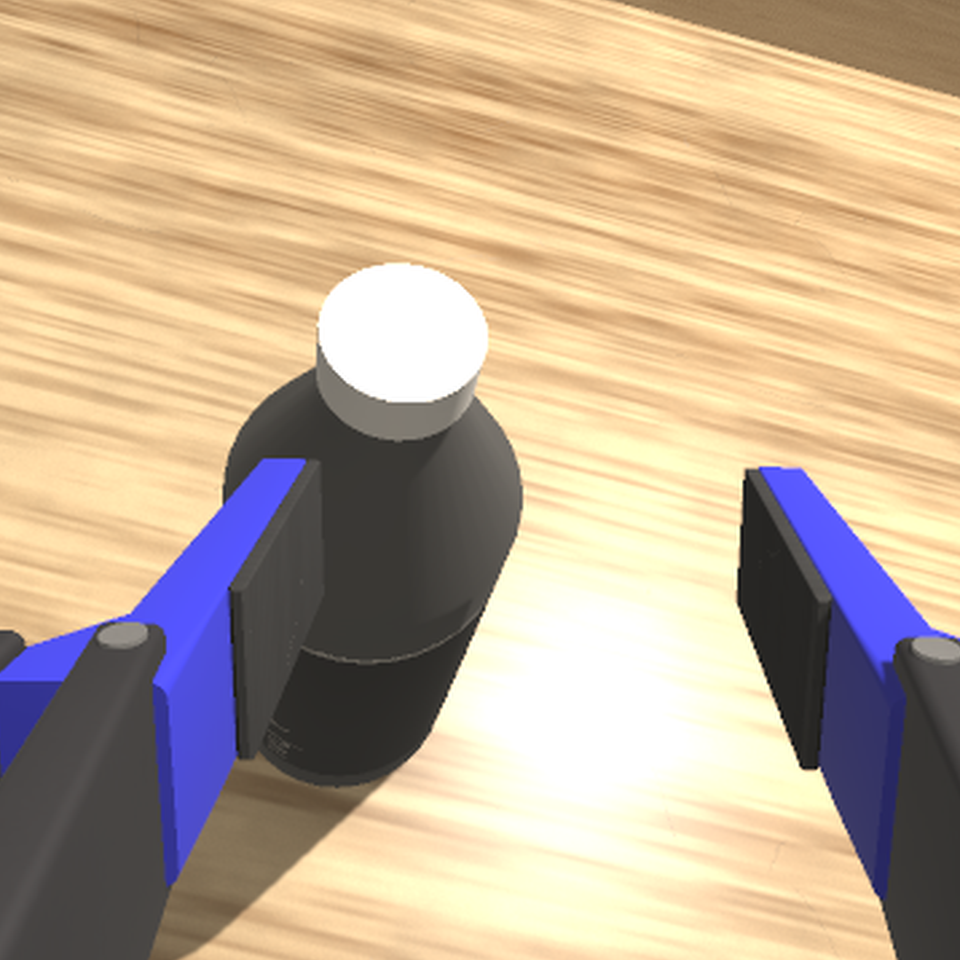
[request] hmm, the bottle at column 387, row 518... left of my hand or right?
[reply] Should be left.
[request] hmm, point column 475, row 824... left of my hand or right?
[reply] Should be left.
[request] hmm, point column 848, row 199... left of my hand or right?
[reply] Should be right.
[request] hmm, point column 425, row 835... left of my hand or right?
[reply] Should be left.
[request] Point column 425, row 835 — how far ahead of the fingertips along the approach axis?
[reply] Looks like 13.1 cm.
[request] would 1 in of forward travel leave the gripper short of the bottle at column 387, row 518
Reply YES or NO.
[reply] YES
